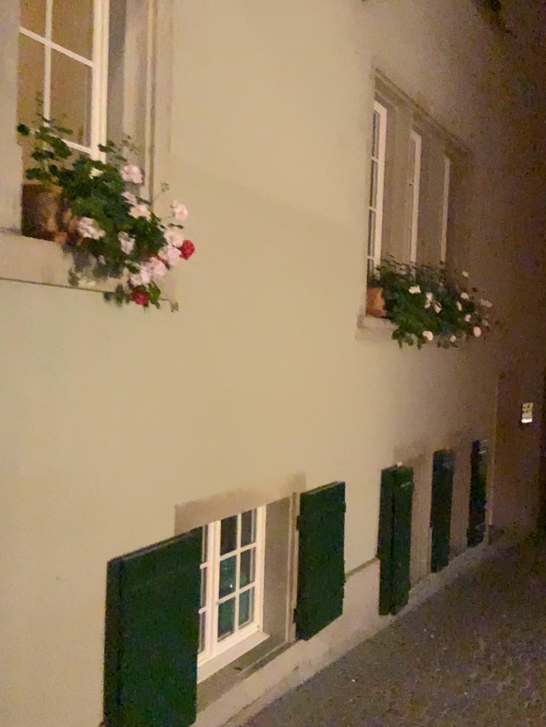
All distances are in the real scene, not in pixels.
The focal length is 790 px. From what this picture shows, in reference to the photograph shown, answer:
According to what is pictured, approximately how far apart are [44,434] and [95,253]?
2.11 ft

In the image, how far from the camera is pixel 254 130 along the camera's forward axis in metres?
3.92

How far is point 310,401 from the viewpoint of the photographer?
4583mm

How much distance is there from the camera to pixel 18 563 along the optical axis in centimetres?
262

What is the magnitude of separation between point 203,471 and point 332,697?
5.03 feet

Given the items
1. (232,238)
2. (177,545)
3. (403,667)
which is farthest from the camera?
(403,667)

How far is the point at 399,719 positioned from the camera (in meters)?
3.97

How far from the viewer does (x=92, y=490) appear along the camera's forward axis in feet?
9.70

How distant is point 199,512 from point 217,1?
2.32 m

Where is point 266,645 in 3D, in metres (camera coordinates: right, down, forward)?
(-0.04, 1.59, 4.46)

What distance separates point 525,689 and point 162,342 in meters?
2.91

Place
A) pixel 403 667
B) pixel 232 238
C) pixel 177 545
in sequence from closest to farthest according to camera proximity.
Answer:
pixel 177 545 → pixel 232 238 → pixel 403 667

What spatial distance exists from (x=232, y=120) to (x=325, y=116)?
1.05 meters

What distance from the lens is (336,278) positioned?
4.82 meters

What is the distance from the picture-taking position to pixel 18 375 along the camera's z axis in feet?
8.50

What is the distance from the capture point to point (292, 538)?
4553mm

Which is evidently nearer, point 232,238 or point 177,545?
point 177,545

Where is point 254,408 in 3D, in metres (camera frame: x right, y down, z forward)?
(-0.09, 0.23, 4.07)

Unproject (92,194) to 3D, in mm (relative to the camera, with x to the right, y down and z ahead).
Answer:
(-585, -549, 2565)

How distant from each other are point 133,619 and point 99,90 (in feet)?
6.84

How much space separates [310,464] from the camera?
4.63m
